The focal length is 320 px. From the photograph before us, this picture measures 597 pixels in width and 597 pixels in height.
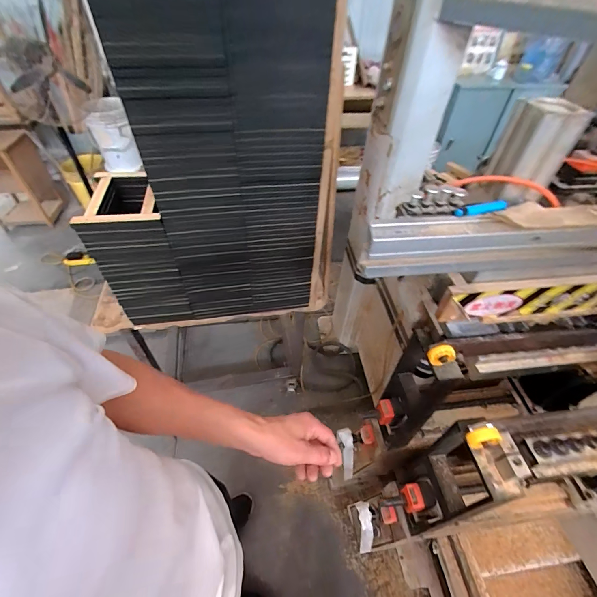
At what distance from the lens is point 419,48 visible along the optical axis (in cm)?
75.2

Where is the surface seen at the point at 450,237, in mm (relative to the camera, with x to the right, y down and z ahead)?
(213, -85, 449)

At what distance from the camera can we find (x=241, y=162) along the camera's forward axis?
0.69 m

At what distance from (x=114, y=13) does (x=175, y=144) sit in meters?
0.20

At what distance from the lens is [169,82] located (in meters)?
0.56

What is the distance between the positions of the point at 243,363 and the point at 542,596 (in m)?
1.55

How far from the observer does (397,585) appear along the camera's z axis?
1184 millimetres

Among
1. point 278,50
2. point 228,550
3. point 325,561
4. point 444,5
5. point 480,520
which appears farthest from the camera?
point 325,561

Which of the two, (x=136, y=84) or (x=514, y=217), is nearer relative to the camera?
(x=514, y=217)

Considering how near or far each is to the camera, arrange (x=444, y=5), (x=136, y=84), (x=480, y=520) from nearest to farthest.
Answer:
(x=136, y=84), (x=444, y=5), (x=480, y=520)

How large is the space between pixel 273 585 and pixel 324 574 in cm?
19.1

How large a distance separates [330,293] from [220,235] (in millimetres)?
1595

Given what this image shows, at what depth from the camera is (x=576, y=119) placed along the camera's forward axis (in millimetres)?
404

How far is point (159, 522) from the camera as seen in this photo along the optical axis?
0.924ft

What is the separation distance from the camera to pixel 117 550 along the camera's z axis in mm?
217

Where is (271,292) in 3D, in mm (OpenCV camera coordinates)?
(-88, -19, 1027)

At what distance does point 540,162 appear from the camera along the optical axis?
44.5 centimetres

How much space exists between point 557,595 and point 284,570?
1034 mm

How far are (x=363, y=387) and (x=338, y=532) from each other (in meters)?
0.63

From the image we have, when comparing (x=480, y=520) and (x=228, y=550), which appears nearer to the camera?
(x=228, y=550)

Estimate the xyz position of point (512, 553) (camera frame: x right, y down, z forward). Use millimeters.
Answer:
(812, 970, 1218)

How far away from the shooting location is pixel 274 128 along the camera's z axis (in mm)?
642

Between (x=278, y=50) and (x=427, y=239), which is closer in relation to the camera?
(x=427, y=239)
